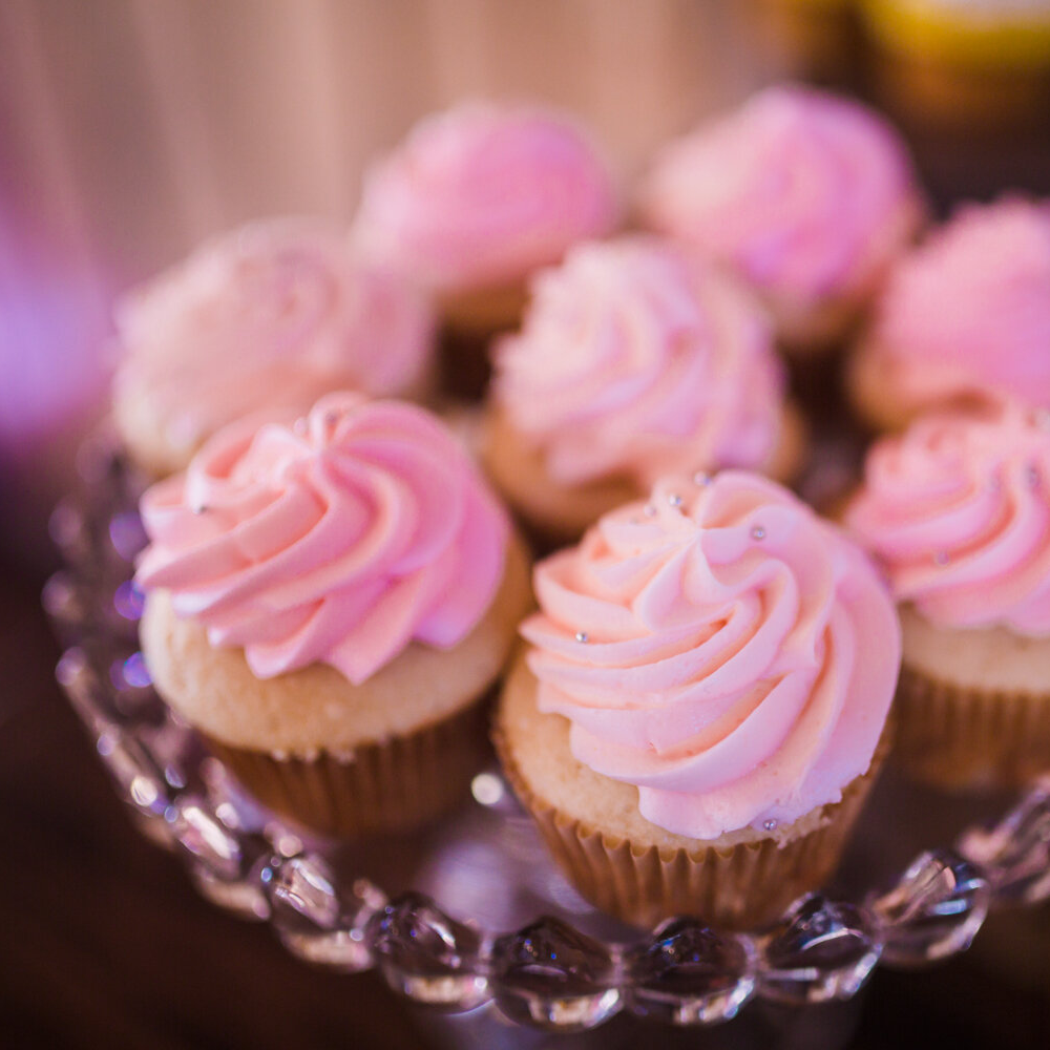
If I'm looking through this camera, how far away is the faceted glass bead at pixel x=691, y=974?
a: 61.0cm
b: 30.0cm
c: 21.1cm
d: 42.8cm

c: 21.1cm

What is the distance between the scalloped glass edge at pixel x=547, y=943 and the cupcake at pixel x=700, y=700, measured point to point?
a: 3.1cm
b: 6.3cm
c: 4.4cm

c: 4.4cm

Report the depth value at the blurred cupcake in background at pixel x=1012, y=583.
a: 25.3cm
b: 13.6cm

a: 25.3cm

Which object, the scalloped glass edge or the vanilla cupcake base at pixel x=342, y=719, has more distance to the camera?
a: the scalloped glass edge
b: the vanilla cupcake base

b: the vanilla cupcake base

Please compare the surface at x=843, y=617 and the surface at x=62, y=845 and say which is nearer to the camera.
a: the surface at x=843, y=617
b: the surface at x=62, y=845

a: the surface at x=843, y=617

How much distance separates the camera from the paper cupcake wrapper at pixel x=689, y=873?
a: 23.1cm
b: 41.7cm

a: 23.1cm

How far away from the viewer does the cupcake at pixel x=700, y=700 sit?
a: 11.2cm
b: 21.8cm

b: 21.8cm

